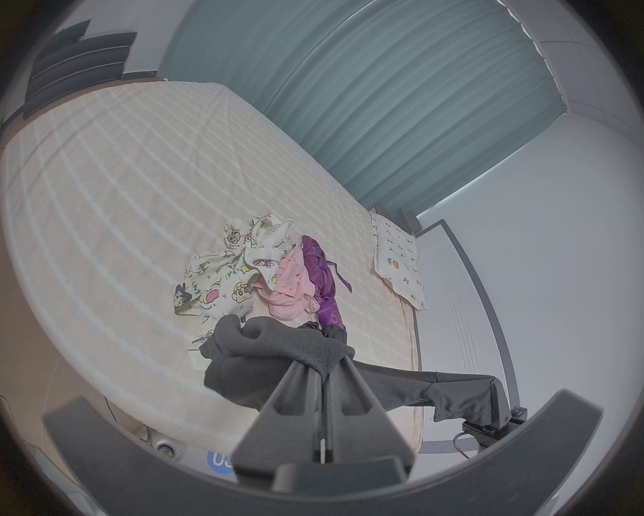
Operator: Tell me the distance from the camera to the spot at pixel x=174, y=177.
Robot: 369 millimeters
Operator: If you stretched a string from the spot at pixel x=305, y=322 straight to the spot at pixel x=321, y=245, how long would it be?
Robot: 323 millimeters
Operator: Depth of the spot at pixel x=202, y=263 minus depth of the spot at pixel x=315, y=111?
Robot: -853 millimeters
